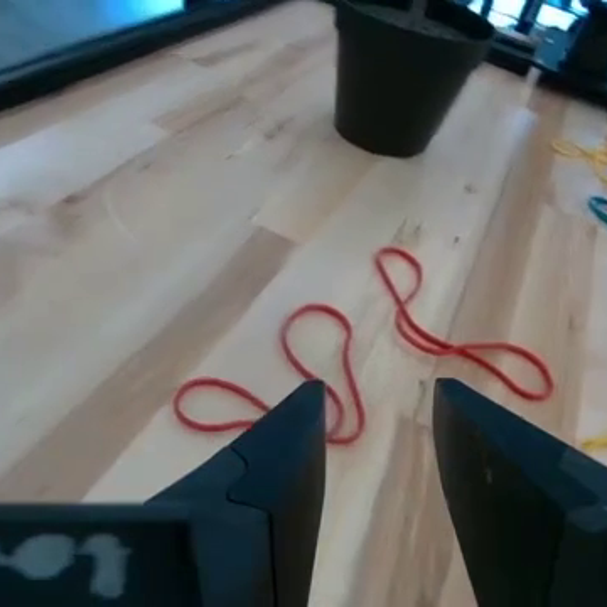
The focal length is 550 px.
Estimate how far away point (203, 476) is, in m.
0.067
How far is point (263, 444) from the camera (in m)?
0.076
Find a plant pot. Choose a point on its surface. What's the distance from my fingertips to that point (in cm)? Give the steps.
Where the fingertips would meet: pixel (386, 404), depth: about 11.0 cm
Plant pot: pixel (408, 58), depth: about 37.5 cm
Ahead = object depth - fingertip depth = 37.5 - 11.0 = 26.5 cm
Right of the fingertips: about 4.0 cm
Down from the fingertips: about -19.2 cm
Distance = sqrt(ahead^2 + right^2 + down^2) = sqrt(26.5^2 + 4.0^2 + (-19.2)^2) = 33.0 cm
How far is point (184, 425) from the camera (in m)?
0.228
